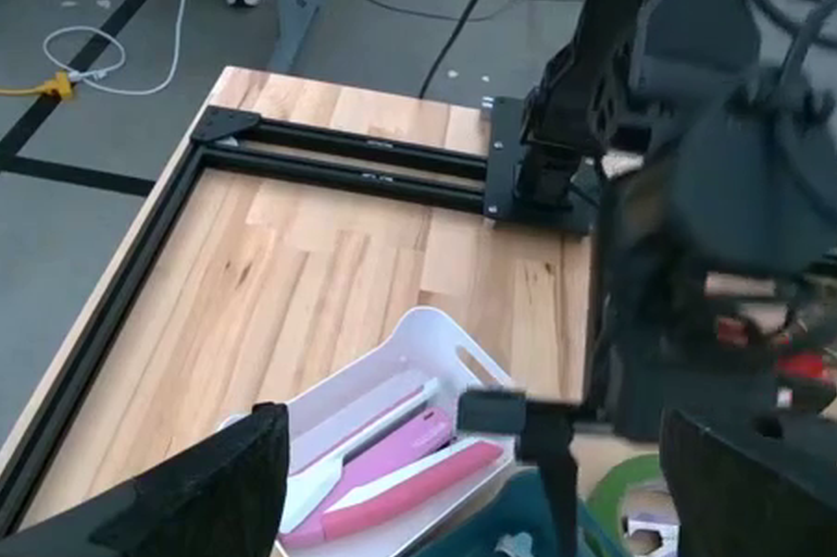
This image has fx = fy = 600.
### On a slide of this picture viewed from its reverse side, which way from the green tape roll is the pink stapler, left or right?
right

### Would shifting the pink stapler to the left, in the camera's view, reduce its clearance from the green tape roll?
no

